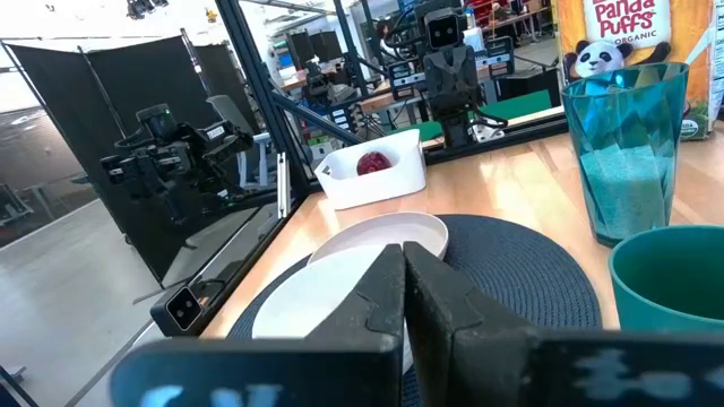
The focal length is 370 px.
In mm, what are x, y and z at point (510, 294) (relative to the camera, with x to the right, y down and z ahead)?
(140, 87, 343)

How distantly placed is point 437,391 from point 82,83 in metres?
3.515

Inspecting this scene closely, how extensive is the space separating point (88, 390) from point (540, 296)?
242.3cm

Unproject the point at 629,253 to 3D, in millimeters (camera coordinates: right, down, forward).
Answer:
(157, 31, 212)

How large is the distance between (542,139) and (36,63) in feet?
10.214

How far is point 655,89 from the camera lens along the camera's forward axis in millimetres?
278

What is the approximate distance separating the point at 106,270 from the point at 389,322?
4019mm

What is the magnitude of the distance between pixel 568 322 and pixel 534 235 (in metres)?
0.140

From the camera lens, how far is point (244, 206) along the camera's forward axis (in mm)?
904

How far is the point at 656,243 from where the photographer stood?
0.691 feet

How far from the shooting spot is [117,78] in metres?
2.921

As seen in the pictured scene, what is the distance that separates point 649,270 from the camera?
0.703 feet

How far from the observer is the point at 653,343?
0.034 meters

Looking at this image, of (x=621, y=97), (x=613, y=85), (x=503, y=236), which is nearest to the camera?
(x=621, y=97)

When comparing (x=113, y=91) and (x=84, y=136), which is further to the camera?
(x=113, y=91)

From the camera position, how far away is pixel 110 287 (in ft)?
9.862

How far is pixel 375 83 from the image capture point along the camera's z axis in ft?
8.061

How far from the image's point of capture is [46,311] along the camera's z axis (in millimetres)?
2888

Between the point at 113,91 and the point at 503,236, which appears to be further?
the point at 113,91

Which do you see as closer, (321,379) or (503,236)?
(321,379)

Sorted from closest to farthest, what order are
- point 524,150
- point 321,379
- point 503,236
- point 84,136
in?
point 321,379 < point 503,236 < point 524,150 < point 84,136

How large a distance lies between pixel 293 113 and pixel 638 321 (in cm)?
70.6

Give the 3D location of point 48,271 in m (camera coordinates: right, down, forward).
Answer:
(-3.050, 0.690, 3.545)
